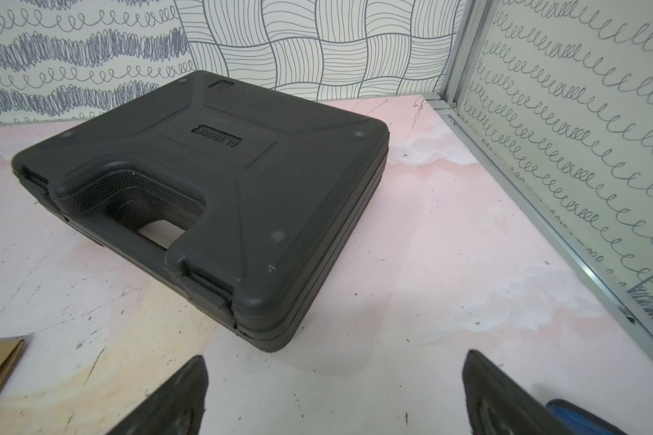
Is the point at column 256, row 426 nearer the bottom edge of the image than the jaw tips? Yes
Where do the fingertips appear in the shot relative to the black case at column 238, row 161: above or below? Below
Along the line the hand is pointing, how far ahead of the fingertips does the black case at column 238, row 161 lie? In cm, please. 11.8 centimeters
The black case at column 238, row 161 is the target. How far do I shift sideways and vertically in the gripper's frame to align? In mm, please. Left: 67 millimeters, up: 40 millimeters
